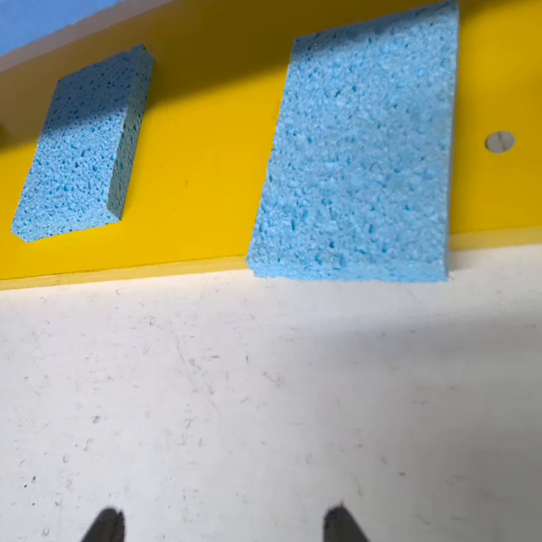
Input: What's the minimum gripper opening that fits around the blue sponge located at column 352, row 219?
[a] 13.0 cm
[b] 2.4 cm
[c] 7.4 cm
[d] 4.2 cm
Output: [c] 7.4 cm
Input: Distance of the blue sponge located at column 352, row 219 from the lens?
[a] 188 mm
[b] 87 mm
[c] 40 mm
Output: [a] 188 mm
